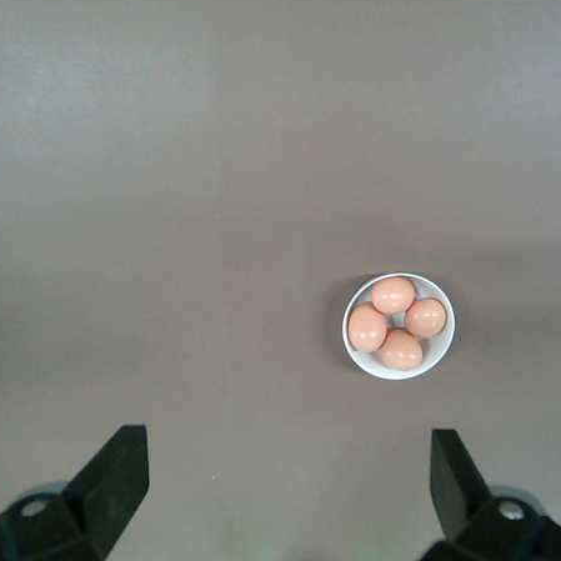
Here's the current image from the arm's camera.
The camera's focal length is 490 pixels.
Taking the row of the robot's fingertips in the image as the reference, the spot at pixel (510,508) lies below it.
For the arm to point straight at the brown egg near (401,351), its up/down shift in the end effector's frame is 7.2 cm down.
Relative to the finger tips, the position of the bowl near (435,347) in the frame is higher.
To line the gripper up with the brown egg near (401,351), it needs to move 9.4 cm to the right.
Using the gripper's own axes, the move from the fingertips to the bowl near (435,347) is 13.3 cm to the right, 7.3 cm down and 35.1 cm forward.
